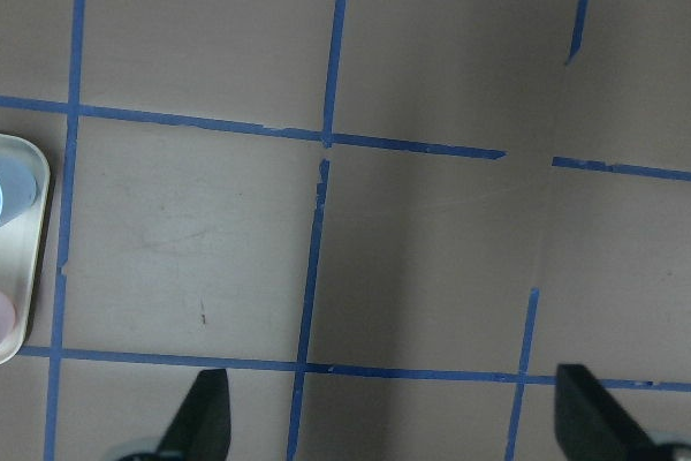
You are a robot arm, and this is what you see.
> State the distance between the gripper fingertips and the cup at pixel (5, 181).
15.7 inches
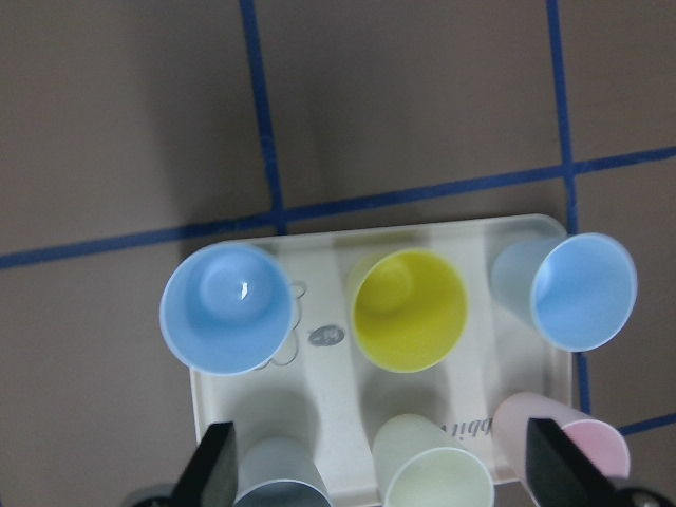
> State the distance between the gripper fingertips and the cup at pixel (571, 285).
10.5 inches
